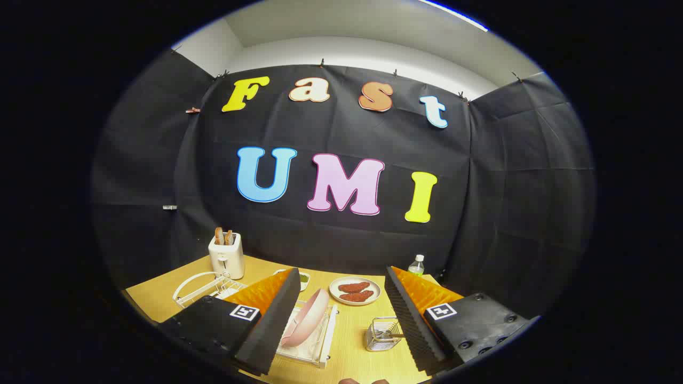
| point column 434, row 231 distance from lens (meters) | 0.870 |
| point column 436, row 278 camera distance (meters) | 0.915 |
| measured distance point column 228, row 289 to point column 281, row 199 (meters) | 0.500 |
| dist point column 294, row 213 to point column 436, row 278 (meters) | 0.984 |
